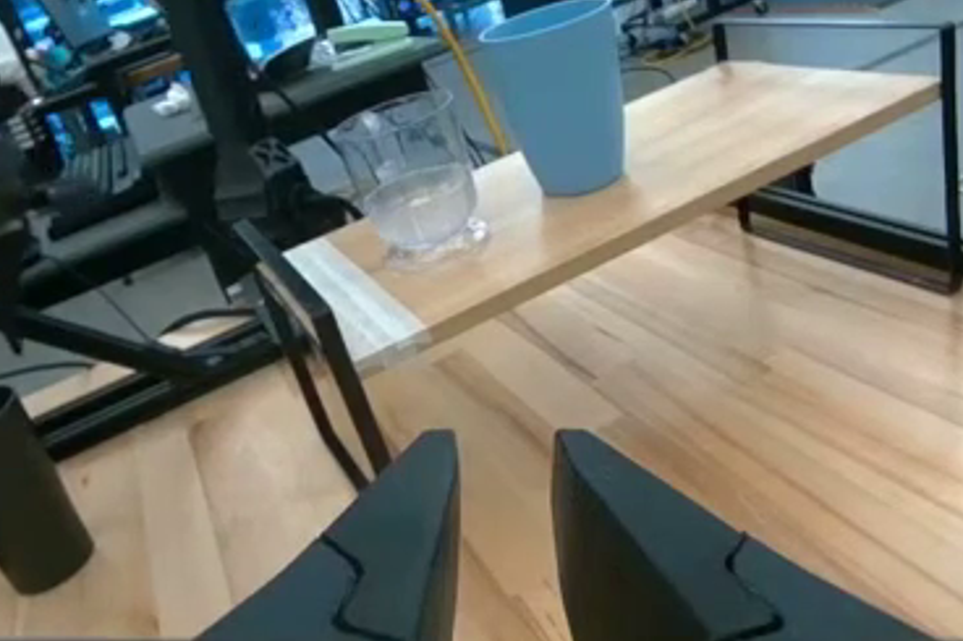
0.1 meters of clearance, enough for the blue cup at (550, 48)? Answer: yes
Estimate the physical length of the blue cup at (550, 48) from the picture. Answer: 0.117 meters
